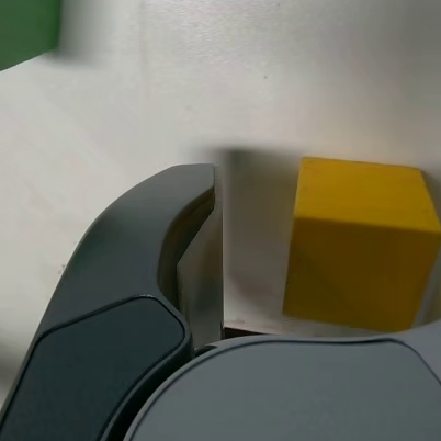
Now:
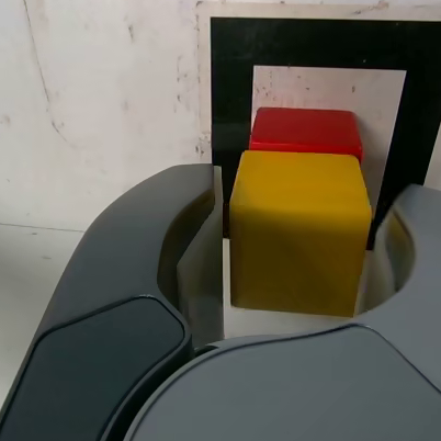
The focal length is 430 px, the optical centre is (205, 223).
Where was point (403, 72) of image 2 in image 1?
hidden
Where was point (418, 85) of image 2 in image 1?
hidden
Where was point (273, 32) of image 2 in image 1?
hidden
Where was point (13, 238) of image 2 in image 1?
out of view
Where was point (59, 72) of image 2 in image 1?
[3, 315]
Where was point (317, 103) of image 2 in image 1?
hidden
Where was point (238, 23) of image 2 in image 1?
hidden
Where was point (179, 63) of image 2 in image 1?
hidden
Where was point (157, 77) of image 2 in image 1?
hidden
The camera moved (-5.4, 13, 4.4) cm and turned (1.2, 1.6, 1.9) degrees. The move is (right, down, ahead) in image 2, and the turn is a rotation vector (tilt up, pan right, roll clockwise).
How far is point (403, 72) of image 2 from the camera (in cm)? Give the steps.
Same point in image 1: hidden, so can't triangulate
Depth ≈ 17.1 cm
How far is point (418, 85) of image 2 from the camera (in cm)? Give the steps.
Same point in image 1: hidden, so can't triangulate
Depth ≈ 17.2 cm
